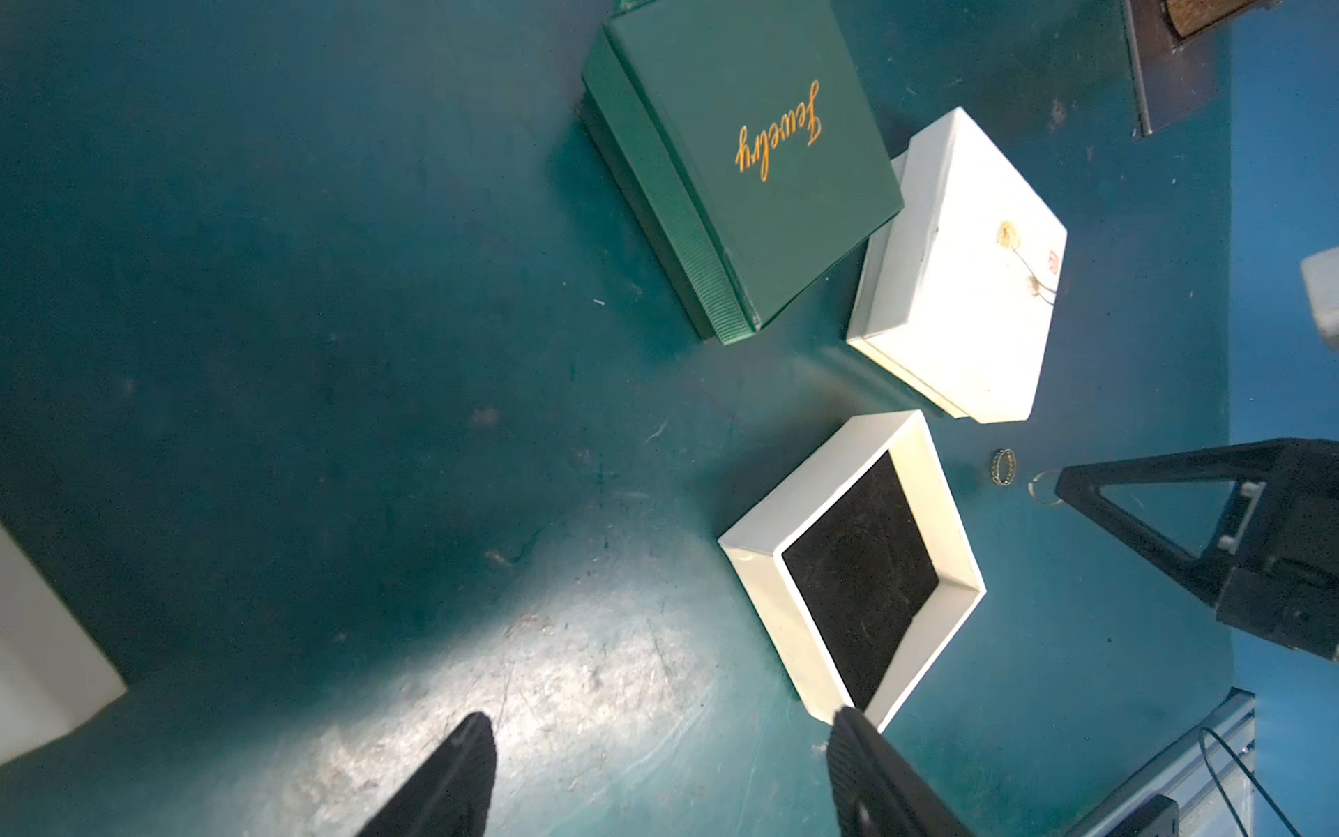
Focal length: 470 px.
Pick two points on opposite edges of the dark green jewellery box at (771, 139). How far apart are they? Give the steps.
Physical size ≈ 8.6 cm
Edges: (626, 197), (867, 102)
Size in the image = sqrt((867 - 626)^2 + (197 - 102)^2) = 259 px
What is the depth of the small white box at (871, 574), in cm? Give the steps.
Physical size ≈ 9.5 cm
Edges: (810, 457), (923, 674)
Size in the image = sqrt((923 - 810)^2 + (674 - 457)^2) = 245 px
Depth = focal length * physical size / size in the image = 470 * 9.5 / 245 = 18.2 cm
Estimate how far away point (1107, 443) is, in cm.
30.8
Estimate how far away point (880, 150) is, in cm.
16.1
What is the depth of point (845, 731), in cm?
8.4
